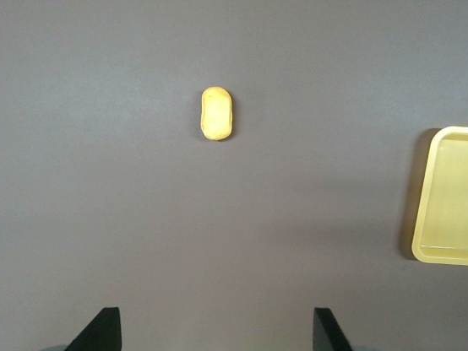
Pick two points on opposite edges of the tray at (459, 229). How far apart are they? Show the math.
Real size ≈ 26.4 cm
Opposite edges: (458, 264), (467, 128)
Size in pixels = sqrt((467 - 458)^2 + (264 - 128)^2) = 136 px
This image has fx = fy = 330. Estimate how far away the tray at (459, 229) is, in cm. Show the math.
Depth = focal length * real size / size in pixels = 330 * 26.4 / 136 = 64.1 cm
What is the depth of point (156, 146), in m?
0.631
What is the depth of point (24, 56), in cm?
60.3
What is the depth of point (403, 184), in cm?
63.1
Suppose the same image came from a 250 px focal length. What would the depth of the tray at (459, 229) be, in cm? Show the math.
Depth = focal length * real size / size in pixels = 250 * 26.4 / 136 = 48.5 cm
